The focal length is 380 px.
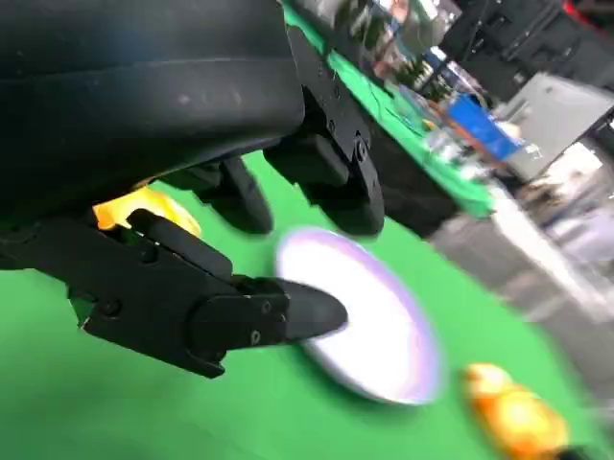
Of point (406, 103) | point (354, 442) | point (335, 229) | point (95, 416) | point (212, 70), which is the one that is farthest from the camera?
point (406, 103)

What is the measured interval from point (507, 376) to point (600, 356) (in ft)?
5.65

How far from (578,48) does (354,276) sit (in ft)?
8.32

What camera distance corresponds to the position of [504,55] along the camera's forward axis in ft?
7.62

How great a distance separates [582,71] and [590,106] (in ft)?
3.59

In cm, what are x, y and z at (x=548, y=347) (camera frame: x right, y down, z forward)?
(47.9, 23.7, 75.9)

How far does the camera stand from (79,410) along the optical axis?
174 millimetres

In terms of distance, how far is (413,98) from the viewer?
141.0cm

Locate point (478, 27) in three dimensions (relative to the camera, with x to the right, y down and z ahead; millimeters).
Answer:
(1044, -1291, 2351)

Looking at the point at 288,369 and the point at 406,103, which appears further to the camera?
the point at 406,103

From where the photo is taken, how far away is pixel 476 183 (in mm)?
1185

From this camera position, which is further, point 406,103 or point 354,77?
point 406,103

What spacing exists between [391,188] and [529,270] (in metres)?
0.68

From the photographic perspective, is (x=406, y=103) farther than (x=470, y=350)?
Yes

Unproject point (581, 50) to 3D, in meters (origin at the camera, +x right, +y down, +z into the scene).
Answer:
(1.553, -1.050, 2.150)

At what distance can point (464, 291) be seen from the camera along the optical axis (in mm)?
664

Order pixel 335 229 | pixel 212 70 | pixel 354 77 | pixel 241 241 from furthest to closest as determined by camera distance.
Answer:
pixel 354 77, pixel 335 229, pixel 241 241, pixel 212 70

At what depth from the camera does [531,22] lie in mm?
2234

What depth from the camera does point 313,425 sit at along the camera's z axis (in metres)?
0.25

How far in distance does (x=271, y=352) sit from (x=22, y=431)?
152mm

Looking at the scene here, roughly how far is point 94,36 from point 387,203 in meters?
1.14

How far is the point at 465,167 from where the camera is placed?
1.15 m

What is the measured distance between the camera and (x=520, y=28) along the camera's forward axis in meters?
2.27
